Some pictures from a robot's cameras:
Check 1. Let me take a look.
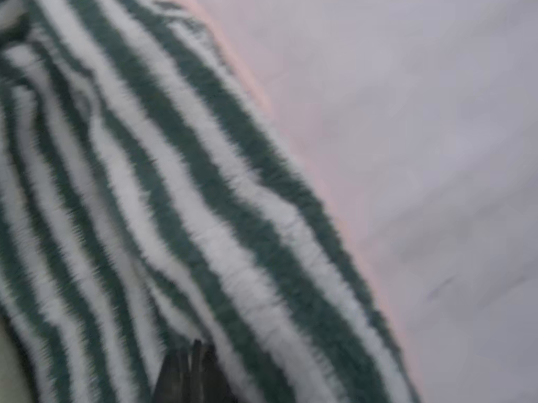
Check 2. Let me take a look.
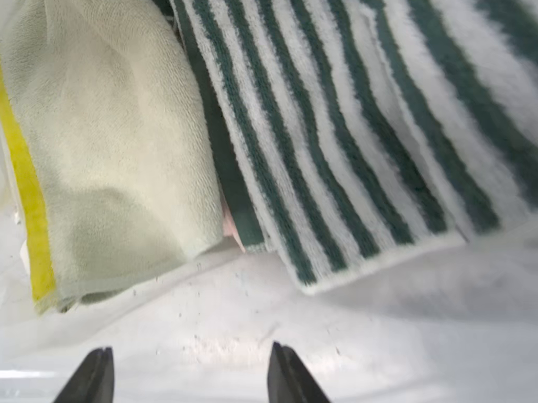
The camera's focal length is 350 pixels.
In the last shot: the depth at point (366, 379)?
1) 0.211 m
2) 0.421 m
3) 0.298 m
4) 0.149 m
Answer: 1) 0.211 m
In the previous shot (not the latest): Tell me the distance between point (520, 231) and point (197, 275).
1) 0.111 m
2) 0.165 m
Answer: 2) 0.165 m
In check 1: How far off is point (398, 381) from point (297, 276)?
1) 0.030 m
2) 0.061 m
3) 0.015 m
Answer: 1) 0.030 m
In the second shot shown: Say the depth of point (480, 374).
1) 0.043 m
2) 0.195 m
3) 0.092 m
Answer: 2) 0.195 m
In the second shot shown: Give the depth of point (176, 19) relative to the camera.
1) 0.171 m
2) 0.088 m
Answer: 1) 0.171 m
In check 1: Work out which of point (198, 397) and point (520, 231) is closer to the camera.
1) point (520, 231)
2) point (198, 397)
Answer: 2) point (198, 397)
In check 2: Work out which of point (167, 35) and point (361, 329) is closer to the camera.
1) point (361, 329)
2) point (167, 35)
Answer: 2) point (167, 35)
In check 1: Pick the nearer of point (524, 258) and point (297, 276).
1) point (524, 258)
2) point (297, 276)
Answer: 2) point (297, 276)
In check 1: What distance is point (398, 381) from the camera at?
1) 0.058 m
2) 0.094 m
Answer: 2) 0.094 m
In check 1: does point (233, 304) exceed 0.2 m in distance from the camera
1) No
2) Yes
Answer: 1) No
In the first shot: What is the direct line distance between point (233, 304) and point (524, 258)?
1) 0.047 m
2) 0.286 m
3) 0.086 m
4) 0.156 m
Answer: 4) 0.156 m
